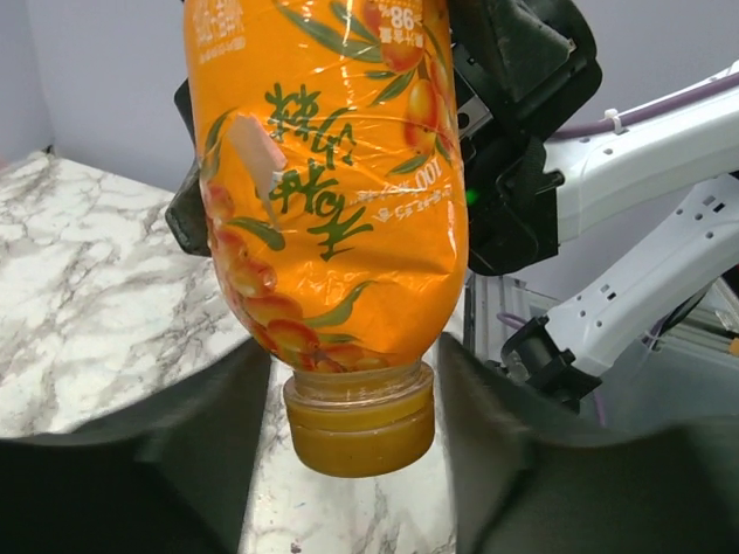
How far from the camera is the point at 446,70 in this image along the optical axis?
107 mm

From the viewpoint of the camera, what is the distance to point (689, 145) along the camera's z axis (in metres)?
0.282

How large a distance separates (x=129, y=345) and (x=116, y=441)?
48.9 cm

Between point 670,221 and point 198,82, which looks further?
point 670,221

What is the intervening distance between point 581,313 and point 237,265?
39.4 cm

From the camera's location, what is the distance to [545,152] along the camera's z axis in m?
0.270

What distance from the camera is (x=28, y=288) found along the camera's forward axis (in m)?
0.520

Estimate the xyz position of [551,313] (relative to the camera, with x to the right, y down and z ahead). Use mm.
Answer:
(178, 36, 445)

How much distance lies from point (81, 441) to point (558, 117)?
10.54 inches

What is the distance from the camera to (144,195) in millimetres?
713

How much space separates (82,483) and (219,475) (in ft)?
0.152

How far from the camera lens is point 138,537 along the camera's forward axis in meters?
0.066

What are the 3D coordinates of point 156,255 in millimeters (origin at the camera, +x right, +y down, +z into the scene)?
(-286, -29, 614)

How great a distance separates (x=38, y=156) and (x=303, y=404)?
0.834 m

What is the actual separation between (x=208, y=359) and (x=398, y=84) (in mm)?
468

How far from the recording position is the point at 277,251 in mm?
97

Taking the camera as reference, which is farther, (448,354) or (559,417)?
(448,354)

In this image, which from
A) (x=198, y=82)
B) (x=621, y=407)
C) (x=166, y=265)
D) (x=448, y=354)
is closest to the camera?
(x=198, y=82)

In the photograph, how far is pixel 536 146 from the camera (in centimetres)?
26.2

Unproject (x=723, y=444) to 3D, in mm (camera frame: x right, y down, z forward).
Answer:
(26, 12, 32)

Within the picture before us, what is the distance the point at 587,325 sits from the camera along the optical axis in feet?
1.348

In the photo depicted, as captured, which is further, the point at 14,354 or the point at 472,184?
the point at 14,354

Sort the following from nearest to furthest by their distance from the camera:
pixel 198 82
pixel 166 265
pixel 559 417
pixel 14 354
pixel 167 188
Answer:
1. pixel 559 417
2. pixel 198 82
3. pixel 14 354
4. pixel 166 265
5. pixel 167 188
